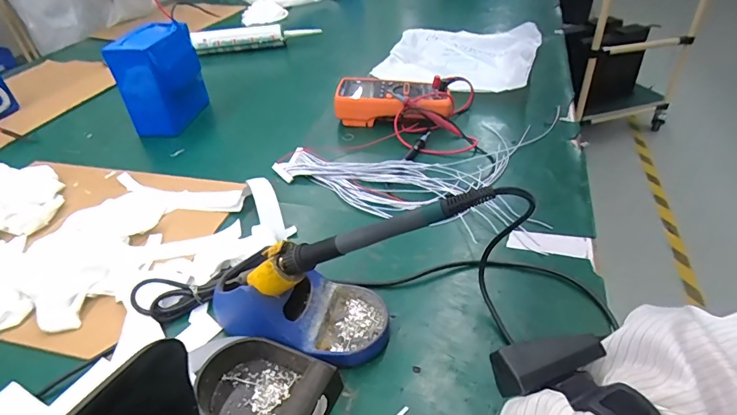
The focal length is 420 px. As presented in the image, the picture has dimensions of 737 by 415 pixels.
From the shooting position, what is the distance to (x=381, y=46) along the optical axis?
1.384m

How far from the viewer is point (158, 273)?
17.38 inches

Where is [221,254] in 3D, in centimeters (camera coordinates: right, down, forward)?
(-15.7, 5.0, 45.0)

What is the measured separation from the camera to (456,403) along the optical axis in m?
0.324

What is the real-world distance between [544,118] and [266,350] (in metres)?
0.535

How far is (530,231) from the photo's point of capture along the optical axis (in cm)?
46.7

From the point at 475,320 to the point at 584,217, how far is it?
7.67 inches

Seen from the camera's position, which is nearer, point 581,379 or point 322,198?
point 581,379

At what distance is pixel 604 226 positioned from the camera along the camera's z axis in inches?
74.40

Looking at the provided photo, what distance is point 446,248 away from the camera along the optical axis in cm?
45.7

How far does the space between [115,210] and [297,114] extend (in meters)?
0.307

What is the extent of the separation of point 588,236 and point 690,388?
0.234 m

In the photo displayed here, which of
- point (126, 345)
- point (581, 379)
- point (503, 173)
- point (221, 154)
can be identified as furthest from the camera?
point (221, 154)

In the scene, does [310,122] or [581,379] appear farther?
[310,122]

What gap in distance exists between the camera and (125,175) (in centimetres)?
58.4

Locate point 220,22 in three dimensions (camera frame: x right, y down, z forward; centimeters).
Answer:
(-40.6, -50.8, 115.7)

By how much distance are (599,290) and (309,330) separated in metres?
0.269

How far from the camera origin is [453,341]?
0.366m

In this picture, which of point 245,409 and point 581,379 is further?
point 245,409

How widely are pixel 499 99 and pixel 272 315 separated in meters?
0.529

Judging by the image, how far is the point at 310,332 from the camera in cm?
35.8

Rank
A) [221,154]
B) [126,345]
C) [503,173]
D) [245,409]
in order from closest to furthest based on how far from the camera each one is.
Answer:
[245,409], [126,345], [503,173], [221,154]

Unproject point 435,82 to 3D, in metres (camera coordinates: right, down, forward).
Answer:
(0.106, -0.198, 0.666)
